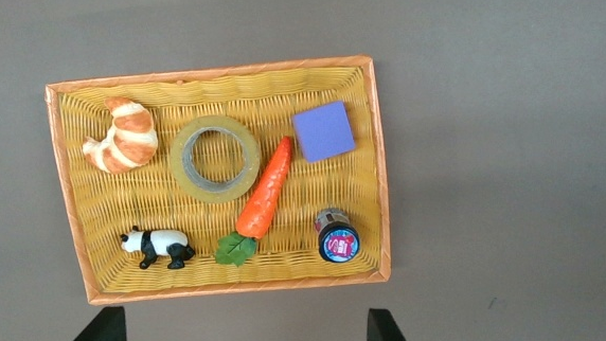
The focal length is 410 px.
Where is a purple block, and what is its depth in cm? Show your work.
Location: (322, 126)
Edges: (298, 139), (348, 124)
Size in pixels = √((348 - 298)² + (139 - 124)²) = 52 px
True size ≈ 6.3 cm
Depth = focal length × true size / size in pixels = 410 × 6.3 / 52 = 49.7 cm
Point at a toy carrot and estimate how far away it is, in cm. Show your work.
Location: (237, 247)
Edges: (226, 263), (291, 159)
Size in pixels = √((291 - 226)² + (263 - 159)²) = 123 px
True size ≈ 15.8 cm
Depth = focal length × true size / size in pixels = 410 × 15.8 / 123 = 52.7 cm
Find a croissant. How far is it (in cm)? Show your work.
Location: (128, 146)
Edges: (107, 172), (140, 105)
Size in pixels = √((140 - 107)² + (172 - 105)²) = 75 px
True size ≈ 9.6 cm
Depth = focal length × true size / size in pixels = 410 × 9.6 / 75 = 52.5 cm
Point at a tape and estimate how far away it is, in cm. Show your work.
Location: (201, 189)
Edges: (171, 158), (260, 158)
Size in pixels = 260 - 171 = 89 px
True size ≈ 11.0 cm
Depth = focal length × true size / size in pixels = 410 × 11.0 / 89 = 50.7 cm
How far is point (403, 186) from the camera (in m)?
0.571
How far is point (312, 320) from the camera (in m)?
0.601
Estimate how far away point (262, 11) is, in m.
0.534
